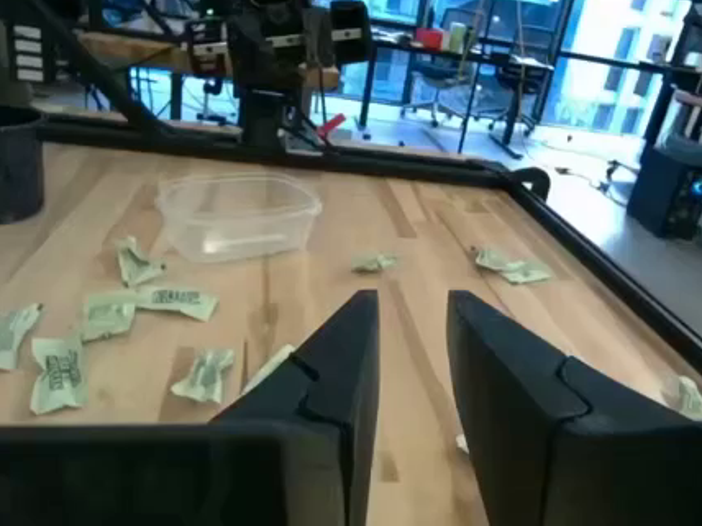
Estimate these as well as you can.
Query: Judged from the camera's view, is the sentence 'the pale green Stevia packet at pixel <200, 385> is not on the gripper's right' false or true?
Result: True.
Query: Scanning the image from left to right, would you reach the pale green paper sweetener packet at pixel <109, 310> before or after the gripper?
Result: Before.
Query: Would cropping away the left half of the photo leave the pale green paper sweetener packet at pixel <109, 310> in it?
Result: No.
